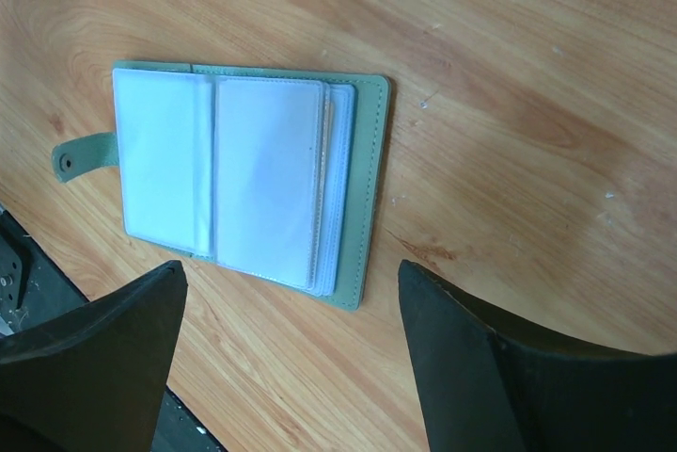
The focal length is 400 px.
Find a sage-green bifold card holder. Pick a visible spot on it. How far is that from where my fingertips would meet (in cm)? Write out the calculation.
Where the fingertips would meet: at (274, 272), depth: about 14.9 cm
Sage-green bifold card holder: at (244, 146), depth: about 18.8 cm
Ahead = object depth - fingertip depth = 18.8 - 14.9 = 3.9 cm
Right of the fingertips: about -1.6 cm
Down from the fingertips: about -5.4 cm
Straight-line distance = sqrt(ahead^2 + right^2 + down^2) = sqrt(3.9^2 + (-1.6)^2 + (-5.4)^2) = 6.9 cm
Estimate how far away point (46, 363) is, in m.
0.07
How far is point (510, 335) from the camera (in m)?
0.08
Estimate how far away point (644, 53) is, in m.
0.12
